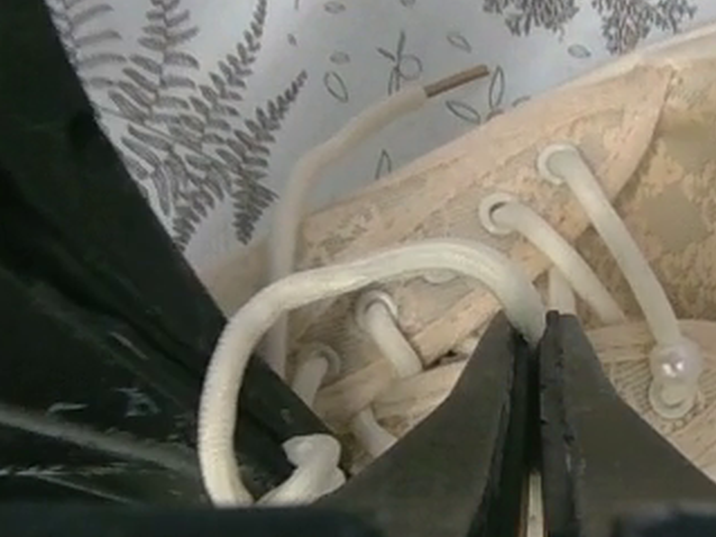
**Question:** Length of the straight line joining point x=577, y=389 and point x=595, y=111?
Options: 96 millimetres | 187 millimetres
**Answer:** 96 millimetres

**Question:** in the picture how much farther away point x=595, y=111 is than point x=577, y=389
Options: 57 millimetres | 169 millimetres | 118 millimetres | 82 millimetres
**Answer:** 82 millimetres

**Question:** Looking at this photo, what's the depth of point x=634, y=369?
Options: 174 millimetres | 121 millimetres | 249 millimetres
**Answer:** 174 millimetres

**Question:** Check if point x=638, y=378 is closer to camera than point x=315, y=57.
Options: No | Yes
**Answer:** Yes

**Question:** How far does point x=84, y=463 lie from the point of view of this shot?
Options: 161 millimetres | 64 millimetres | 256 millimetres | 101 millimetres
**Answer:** 161 millimetres

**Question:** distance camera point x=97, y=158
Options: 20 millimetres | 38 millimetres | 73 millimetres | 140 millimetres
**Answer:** 140 millimetres

